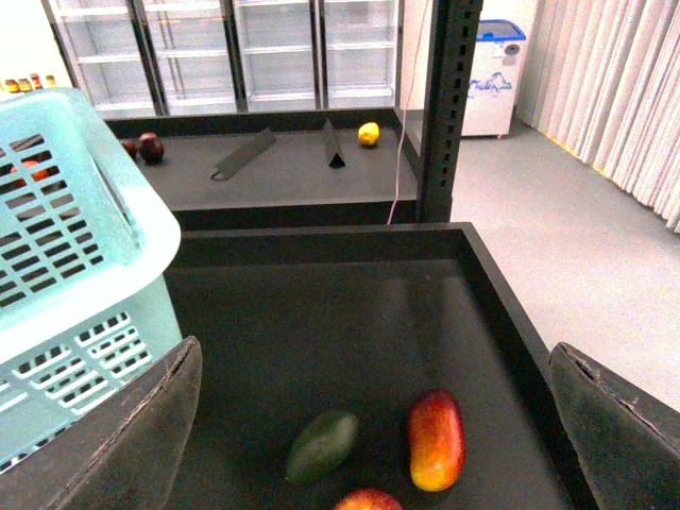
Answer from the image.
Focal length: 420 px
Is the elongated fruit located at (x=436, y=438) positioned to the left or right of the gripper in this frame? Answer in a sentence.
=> Horizontally, the elongated fruit located at (x=436, y=438) is offset from the gripper to the right.
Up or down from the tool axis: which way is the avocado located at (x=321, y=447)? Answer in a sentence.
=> For pointing at the avocado located at (x=321, y=447), the required vertical shift in the gripper's frame is down.
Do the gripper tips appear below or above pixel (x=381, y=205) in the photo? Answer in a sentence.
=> The gripper tips appear below pixel (x=381, y=205) in the photo.
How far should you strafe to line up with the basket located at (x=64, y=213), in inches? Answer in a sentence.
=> Lining my fingers up with the basket located at (x=64, y=213) takes a sideways move of 11.5in to the left.
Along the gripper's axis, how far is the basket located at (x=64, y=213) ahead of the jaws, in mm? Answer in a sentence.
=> Looking down the gripper's axis, the fingertips are behind the basket located at (x=64, y=213) by 321mm.
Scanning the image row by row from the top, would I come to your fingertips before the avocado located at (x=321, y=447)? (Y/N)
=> Y.
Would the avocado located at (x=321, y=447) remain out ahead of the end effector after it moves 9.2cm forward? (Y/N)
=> Y
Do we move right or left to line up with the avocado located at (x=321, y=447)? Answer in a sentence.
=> In the photo, the avocado located at (x=321, y=447) is found to the left of the gripper.
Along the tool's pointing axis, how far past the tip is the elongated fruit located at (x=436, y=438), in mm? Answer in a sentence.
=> Projected onto the approach axis, the distance from the fingertips to the elongated fruit located at (x=436, y=438) comes to 228mm.
